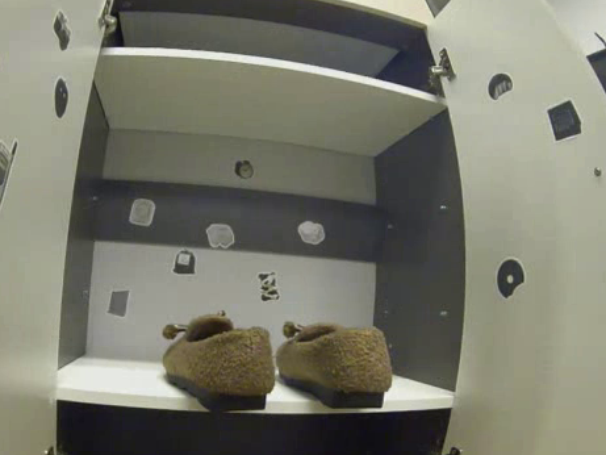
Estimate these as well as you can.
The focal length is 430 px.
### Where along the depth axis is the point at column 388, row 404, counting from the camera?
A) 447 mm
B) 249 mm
A)

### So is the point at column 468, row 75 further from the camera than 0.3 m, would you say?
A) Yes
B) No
A)

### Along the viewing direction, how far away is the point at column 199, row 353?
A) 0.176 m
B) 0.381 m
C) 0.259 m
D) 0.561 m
B)

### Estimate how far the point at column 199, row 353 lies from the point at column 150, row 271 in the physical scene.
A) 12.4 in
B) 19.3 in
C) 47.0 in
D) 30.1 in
A)

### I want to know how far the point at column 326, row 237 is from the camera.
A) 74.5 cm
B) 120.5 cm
A)

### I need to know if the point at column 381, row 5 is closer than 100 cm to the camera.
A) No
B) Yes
B)

